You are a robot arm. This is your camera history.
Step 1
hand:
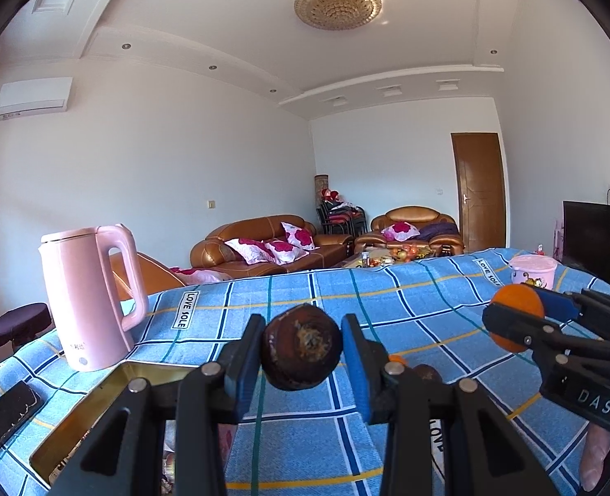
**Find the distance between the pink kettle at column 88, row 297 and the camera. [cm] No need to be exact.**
26 cm

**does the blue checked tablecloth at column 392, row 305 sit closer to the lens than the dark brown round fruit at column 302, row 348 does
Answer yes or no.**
No

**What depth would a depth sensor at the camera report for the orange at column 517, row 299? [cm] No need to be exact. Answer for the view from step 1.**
11 cm

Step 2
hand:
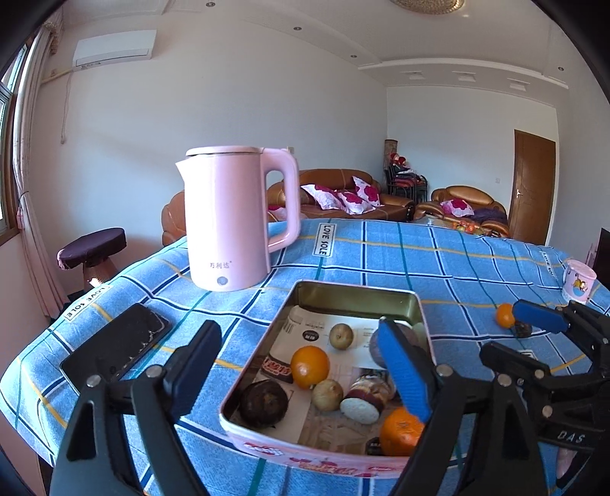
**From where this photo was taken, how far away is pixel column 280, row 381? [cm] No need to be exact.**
19 cm

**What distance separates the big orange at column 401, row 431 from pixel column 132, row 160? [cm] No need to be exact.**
229 cm

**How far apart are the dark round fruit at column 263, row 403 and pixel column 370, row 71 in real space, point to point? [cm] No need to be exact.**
463 cm

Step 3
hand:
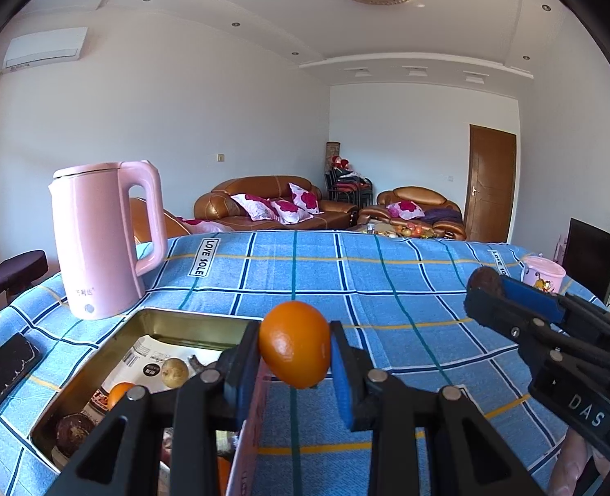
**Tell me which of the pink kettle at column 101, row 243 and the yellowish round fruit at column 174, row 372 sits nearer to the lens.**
The yellowish round fruit

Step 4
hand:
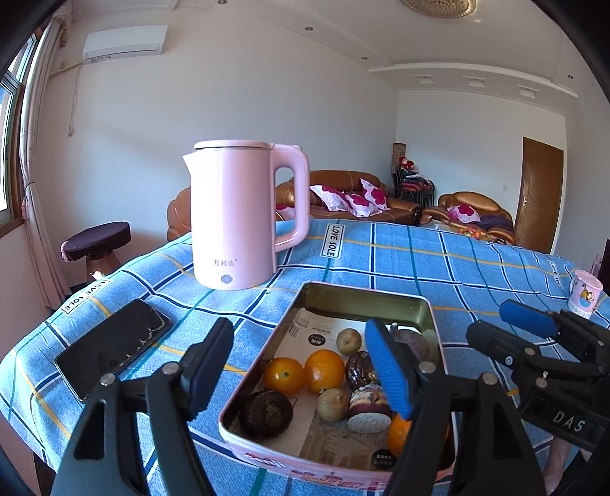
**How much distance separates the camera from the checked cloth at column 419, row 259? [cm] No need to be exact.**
40 cm

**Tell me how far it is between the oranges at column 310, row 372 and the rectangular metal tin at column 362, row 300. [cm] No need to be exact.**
12 cm

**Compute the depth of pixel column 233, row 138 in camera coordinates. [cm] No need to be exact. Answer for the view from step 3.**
270 cm

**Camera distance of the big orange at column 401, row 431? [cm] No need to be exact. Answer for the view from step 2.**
11 cm

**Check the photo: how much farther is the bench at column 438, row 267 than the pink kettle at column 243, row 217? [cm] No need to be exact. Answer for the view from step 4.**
6 cm

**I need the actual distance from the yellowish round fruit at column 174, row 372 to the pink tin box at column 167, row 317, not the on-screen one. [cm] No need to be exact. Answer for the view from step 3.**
7 cm

